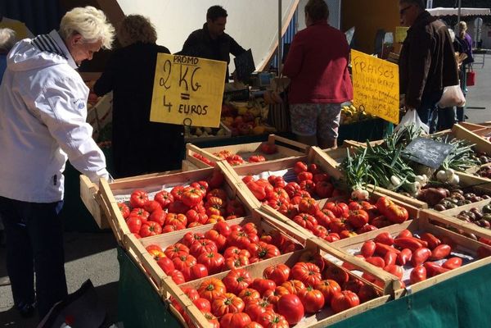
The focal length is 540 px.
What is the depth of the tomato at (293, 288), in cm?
228.9
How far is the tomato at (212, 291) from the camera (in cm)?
226.8
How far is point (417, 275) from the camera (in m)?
2.410
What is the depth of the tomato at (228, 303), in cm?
214.3
